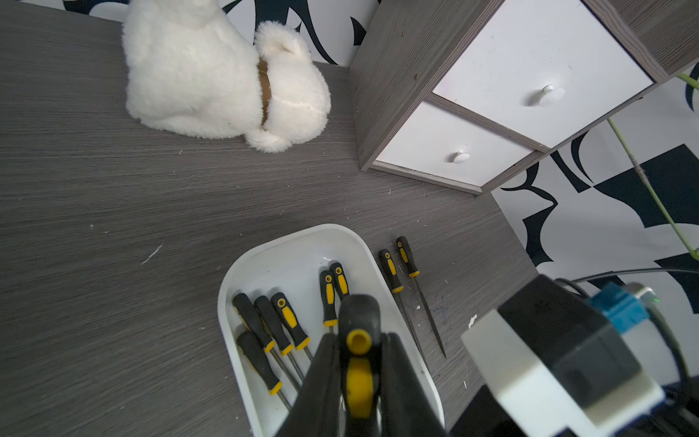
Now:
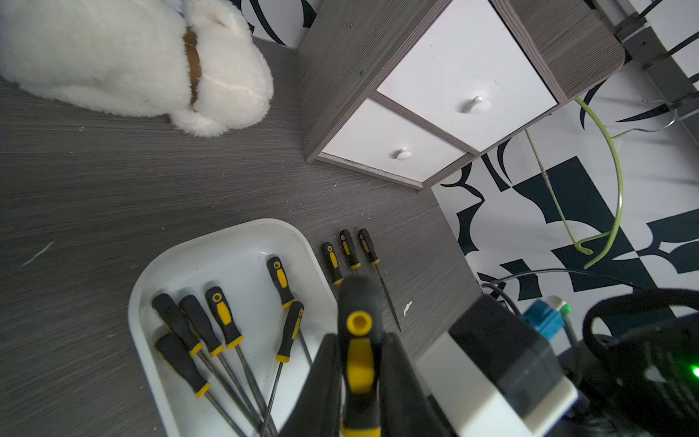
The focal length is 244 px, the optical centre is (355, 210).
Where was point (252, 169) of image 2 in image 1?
[312, 179]
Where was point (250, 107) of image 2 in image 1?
[311, 122]
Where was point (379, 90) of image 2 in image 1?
[435, 91]
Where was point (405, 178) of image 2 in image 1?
[462, 183]
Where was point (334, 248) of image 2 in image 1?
[391, 255]
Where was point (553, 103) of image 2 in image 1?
[647, 83]
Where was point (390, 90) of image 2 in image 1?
[447, 90]
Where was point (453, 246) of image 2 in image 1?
[521, 256]
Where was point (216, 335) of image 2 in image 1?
[285, 335]
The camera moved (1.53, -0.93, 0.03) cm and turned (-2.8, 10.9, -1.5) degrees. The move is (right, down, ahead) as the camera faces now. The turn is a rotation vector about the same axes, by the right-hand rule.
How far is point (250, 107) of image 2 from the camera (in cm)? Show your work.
Match in image 1: (311, 122)
Lens distortion: small
Without the rotation = (311, 122) rotated by (2.8, -10.9, 1.5) degrees = (262, 101)
Shift in x = 262 - 250 = 12 px
Pixels from centre = 262 - 355 = -93 px
Depth = (focal length · move right - pixels from centre · move ahead) / shift = (244 · 1.53 - (-93) · 0.03) / 12 = (373.32 - (-2.79)) / 12 = 376.11 / 12 = 31.3 cm
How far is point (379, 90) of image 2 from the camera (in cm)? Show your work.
Match in image 1: (435, 91)
Lens distortion: small, but non-square pixels can throw off triangulation
Depth ≈ 32.4 cm
